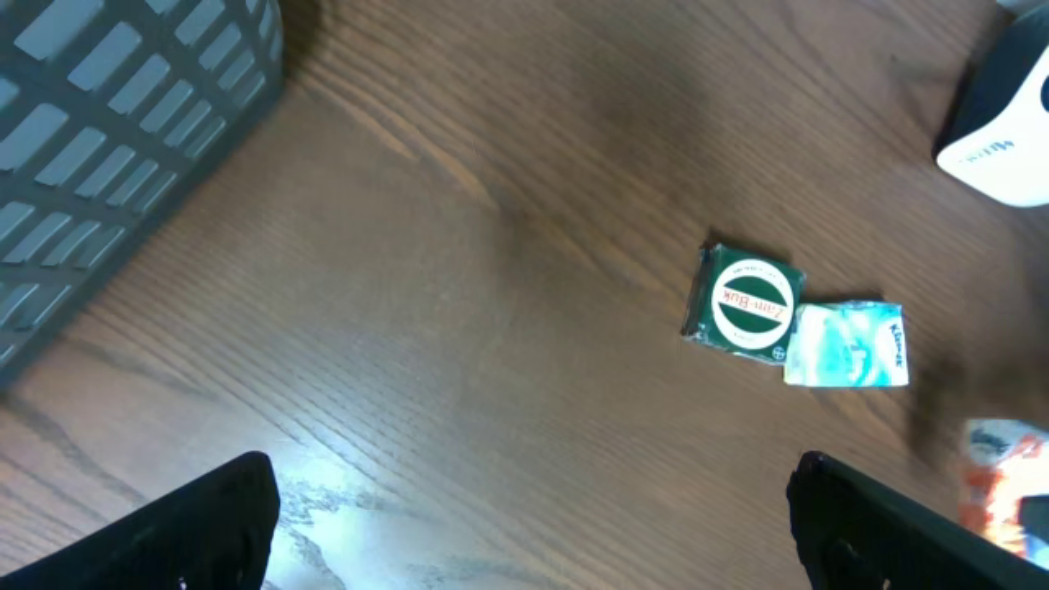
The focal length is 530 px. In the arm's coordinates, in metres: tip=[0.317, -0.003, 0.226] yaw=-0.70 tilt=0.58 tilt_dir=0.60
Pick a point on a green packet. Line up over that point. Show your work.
Green packet: at (744, 295)
Where the gripper would land: (459, 389)
Offset right in the picture ≈ 0.174 m
Offset up in the picture ≈ 0.060 m
Picture right, in the arm's axes = (cos(yaw), sin(yaw)) = (cos(-0.70), sin(-0.70)) = (0.765, -0.644)
Picture up, in the arm's axes = (-sin(yaw), cos(yaw)) = (0.644, 0.765)
Move = offset right · picture right + offset up · picture up = 0.174 · (0.765, -0.644) + 0.060 · (0.644, 0.765) = (0.172, -0.066) m
Target = tip + move = (0.317, -0.003) + (0.172, -0.066) = (0.489, -0.069) m
Distance to move = √(0.172² + (-0.066)²) = 0.184 m
Already lined up (within 0.02 m)? 0.184 ≥ 0.02, so no
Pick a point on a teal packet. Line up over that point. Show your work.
Teal packet: at (846, 349)
Where the gripper would land: (459, 389)
Offset right in the picture ≈ 0.239 m
Offset up in the picture ≈ 0.028 m
Picture right, in the arm's axes = (cos(yaw), sin(yaw)) = (cos(-0.70), sin(-0.70)) = (0.765, -0.644)
Picture up, in the arm's axes = (-sin(yaw), cos(yaw)) = (0.644, 0.765)
Move = offset right · picture right + offset up · picture up = 0.239 · (0.765, -0.644) + 0.028 · (0.644, 0.765) = (0.201, -0.132) m
Target = tip + move = (0.317, -0.003) + (0.201, -0.132) = (0.518, -0.135) m
Distance to move = √(0.201² + (-0.132)²) = 0.240 m
Already lined up (within 0.02 m)? 0.240 ≥ 0.02, so no
